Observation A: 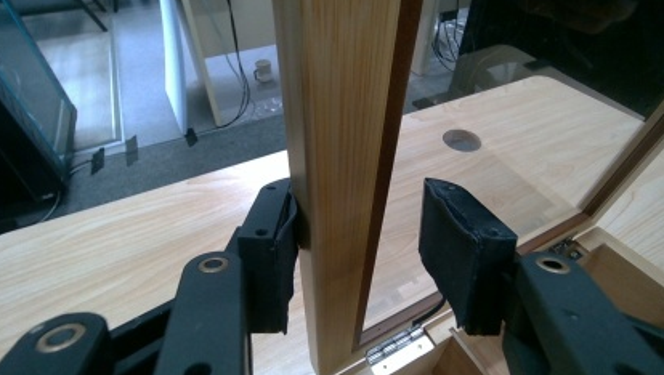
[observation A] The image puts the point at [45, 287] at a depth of 30.9 cm.
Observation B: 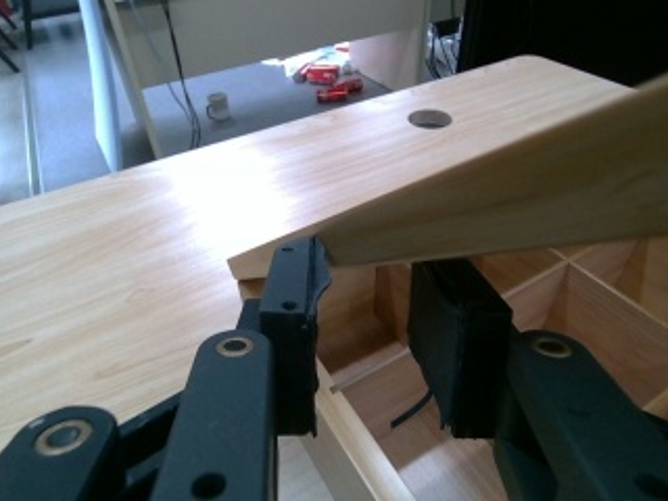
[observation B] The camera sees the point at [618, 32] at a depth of 126.1 cm.
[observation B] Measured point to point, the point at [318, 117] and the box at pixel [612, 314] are 39.5 cm apart.
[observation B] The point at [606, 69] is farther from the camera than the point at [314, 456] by 110.6 cm.
